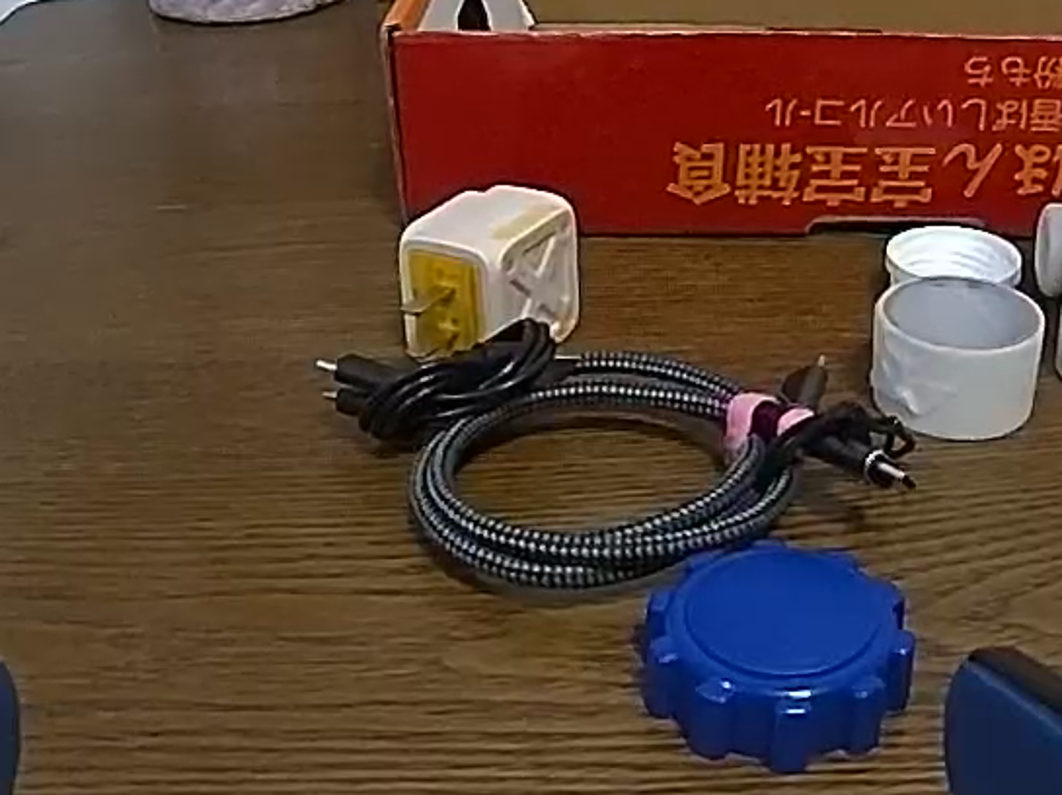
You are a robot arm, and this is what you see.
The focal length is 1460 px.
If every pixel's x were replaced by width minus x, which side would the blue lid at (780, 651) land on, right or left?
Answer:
Left
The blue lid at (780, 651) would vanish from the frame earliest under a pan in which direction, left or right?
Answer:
Left
